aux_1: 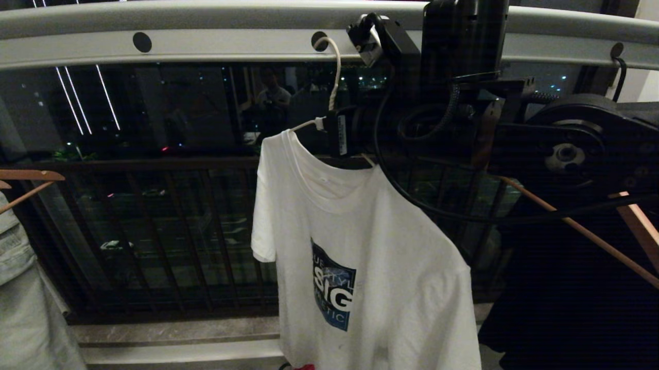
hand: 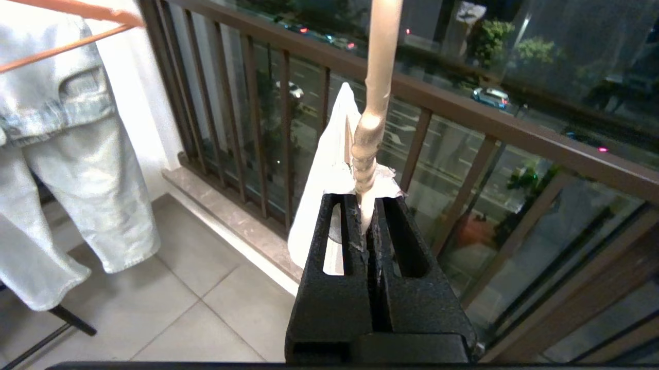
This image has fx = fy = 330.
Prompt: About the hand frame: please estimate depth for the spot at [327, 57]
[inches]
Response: 27.1

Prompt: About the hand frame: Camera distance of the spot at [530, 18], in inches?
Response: 19.8

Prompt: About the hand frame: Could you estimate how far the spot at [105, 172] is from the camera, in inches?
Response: 34.4

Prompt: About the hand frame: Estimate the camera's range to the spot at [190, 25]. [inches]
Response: 38.9

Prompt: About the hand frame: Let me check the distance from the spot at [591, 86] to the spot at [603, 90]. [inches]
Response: 0.6

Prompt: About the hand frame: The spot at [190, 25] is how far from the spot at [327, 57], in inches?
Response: 21.7

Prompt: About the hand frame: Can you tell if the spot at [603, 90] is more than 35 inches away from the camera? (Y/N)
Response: N

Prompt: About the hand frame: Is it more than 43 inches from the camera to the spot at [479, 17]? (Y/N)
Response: N

